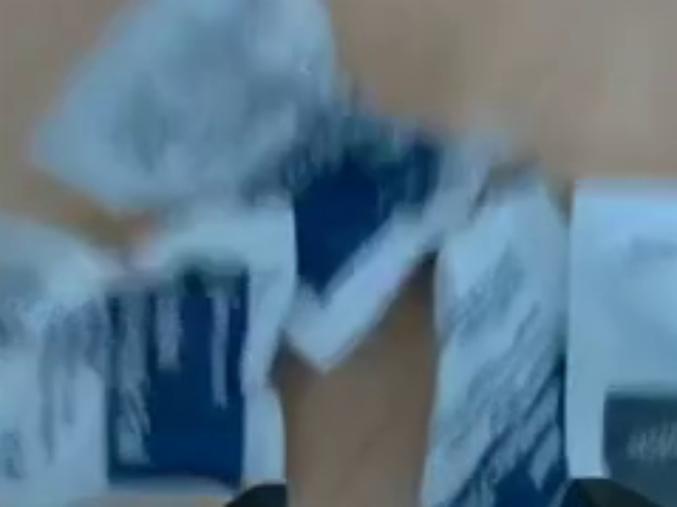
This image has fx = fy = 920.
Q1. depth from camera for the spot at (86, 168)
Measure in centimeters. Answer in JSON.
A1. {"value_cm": 11.3}

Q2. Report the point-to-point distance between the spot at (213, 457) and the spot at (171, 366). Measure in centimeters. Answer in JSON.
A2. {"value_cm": 1.4}

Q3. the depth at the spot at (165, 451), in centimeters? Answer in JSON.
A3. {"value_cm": 12.0}

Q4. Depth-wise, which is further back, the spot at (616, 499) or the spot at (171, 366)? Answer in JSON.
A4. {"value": "spot at (171, 366)"}

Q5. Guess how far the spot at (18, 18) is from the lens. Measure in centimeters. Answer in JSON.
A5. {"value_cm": 11.3}

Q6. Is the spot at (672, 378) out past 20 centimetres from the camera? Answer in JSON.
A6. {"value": false}

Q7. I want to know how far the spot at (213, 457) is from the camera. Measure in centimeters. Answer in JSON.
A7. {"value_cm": 12.1}

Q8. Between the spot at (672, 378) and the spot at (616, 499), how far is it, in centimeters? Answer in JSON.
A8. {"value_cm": 3.1}

